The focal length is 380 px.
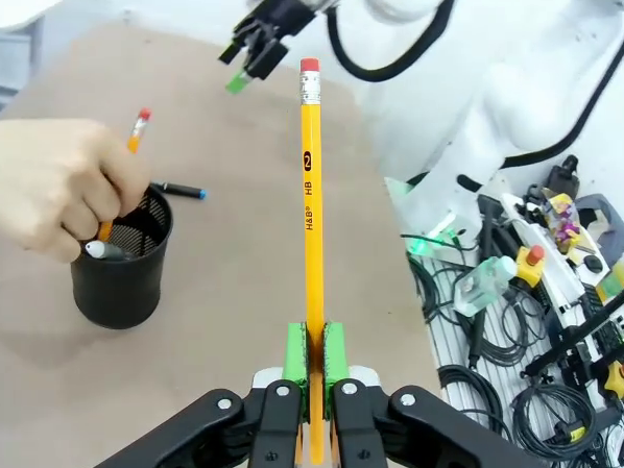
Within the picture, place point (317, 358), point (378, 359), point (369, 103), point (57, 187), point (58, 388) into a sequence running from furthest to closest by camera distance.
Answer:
point (369, 103), point (378, 359), point (58, 388), point (57, 187), point (317, 358)

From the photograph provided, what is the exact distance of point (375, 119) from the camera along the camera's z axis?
180.4cm

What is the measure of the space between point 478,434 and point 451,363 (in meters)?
0.579

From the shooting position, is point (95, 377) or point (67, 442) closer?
point (67, 442)

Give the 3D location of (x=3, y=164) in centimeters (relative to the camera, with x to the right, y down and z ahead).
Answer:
(-17.1, -4.0, 15.8)

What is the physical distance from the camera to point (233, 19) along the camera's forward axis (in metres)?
1.456

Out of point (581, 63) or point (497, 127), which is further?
point (497, 127)

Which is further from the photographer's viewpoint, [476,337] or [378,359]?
[476,337]

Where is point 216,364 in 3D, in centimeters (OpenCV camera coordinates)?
(-8.0, 11.0, 30.0)

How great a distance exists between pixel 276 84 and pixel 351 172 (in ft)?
0.816

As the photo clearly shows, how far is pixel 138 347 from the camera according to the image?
0.916 feet

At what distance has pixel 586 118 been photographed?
53.5 centimetres

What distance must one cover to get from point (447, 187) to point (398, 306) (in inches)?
14.52

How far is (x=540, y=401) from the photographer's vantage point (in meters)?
0.603

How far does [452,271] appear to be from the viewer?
75.7 centimetres

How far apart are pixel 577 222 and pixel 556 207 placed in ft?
0.236

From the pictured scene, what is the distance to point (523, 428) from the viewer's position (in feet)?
1.723

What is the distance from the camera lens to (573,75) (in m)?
0.490

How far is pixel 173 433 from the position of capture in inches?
3.22

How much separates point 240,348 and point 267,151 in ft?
0.990

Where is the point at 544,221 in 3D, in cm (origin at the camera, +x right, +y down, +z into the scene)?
(64.9, -3.8, 92.3)

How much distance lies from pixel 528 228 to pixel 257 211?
76.7 centimetres

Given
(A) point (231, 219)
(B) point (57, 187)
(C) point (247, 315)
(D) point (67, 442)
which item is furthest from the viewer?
(A) point (231, 219)
